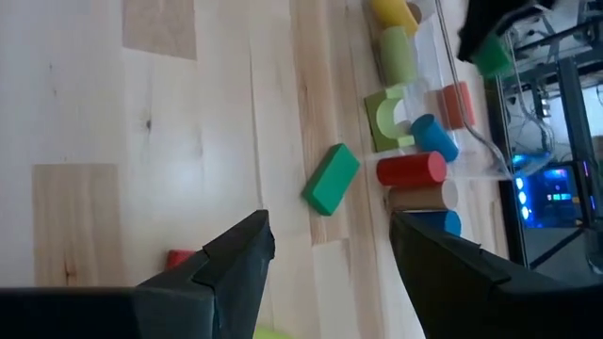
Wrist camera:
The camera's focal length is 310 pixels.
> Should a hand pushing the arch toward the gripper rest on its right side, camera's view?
yes
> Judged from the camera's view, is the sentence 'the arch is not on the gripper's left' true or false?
true
